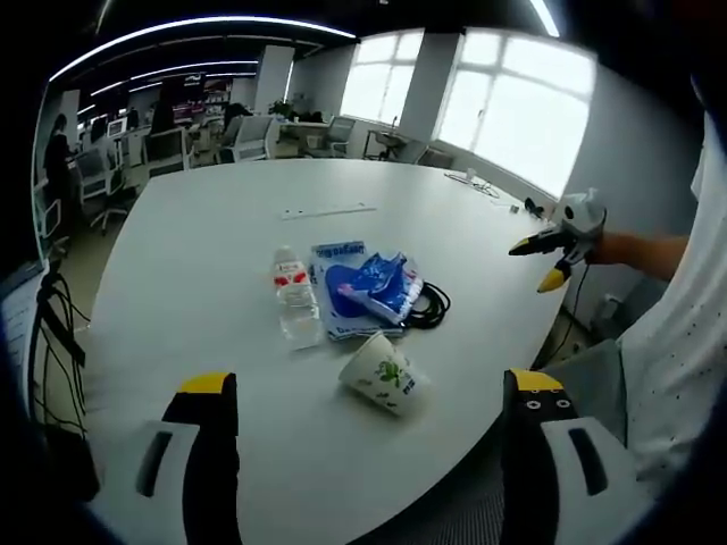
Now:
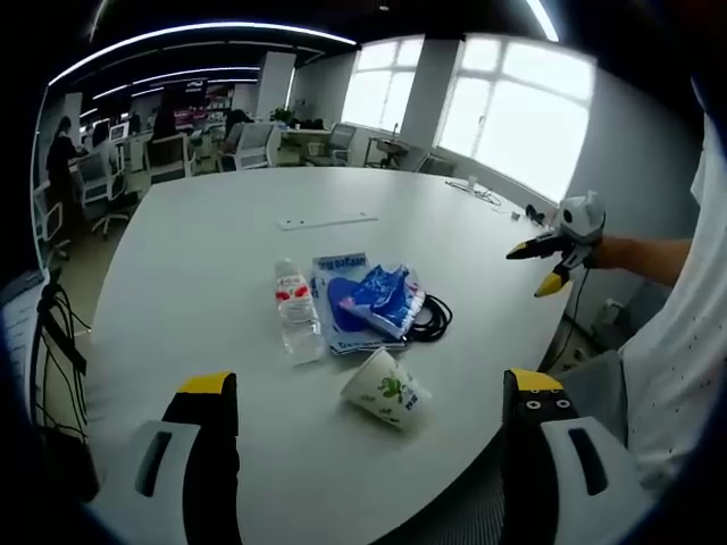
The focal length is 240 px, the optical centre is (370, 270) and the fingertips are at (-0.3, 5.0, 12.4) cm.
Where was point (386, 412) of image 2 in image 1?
[383, 397]
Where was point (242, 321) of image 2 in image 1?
[241, 309]
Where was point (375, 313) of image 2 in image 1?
[373, 298]
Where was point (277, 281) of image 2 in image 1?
[276, 267]
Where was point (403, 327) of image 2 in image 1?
[401, 313]
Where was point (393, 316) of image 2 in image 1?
[391, 302]
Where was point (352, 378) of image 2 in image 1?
[350, 362]
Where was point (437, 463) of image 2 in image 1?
[436, 449]
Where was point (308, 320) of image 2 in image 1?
[307, 305]
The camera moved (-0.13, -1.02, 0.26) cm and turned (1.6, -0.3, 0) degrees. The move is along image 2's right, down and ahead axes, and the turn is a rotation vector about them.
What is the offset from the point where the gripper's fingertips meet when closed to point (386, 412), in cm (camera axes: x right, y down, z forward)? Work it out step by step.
Same point in image 1: (383, 397)
Lens distortion: too large to triangulate
Estimated depth ≈ 21.3 cm
Right of the camera ≈ 1.7 cm
Down from the camera ≈ 14.5 cm
Offset = (right, down, depth) − fingertips = (1.7, 14.5, 21.3) − (-0.3, 5.0, 12.4) = (2.0, 9.5, 8.9) cm
If I closed now, would that point be between the fingertips? no
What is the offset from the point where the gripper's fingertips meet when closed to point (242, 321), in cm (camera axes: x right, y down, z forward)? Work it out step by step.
Same point in image 1: (241, 309)
Lens distortion: too large to triangulate
Estimated depth ≈ 30.6 cm
Right of the camera ≈ -18.5 cm
Down from the camera ≈ 7.5 cm
Offset = (right, down, depth) − fingertips = (-18.5, 7.5, 30.6) − (-0.3, 5.0, 12.4) = (-18.2, 2.5, 18.2) cm
If I closed now, would that point be between the fingertips? no
